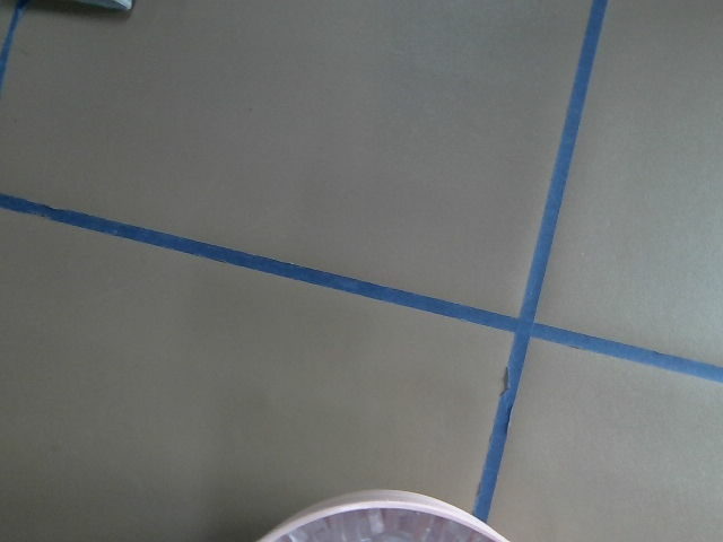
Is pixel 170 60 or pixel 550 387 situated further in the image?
pixel 170 60

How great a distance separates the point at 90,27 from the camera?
37.5 cm

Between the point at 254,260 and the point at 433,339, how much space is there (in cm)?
13.3

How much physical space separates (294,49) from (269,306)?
18.2 centimetres

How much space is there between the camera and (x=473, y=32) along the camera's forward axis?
1.202 feet

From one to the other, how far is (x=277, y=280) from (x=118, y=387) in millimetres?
131

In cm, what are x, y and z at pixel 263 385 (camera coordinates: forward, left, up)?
(35.4, 6.7, -7.9)

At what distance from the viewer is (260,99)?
0.368 metres

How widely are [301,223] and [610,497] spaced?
27.5 cm

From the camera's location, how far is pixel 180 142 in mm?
367

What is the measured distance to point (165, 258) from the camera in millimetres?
362

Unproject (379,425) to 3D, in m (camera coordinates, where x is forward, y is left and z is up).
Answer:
(0.350, -0.011, -0.105)

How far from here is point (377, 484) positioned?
34.7 cm

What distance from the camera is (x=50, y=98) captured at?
0.372m

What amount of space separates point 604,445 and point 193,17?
410mm

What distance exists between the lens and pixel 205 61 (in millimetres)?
371

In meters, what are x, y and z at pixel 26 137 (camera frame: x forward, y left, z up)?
(0.370, 0.239, 0.094)

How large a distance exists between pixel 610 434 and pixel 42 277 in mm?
401

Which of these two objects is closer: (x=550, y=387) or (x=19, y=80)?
(x=550, y=387)

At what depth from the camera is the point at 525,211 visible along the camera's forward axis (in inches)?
14.05
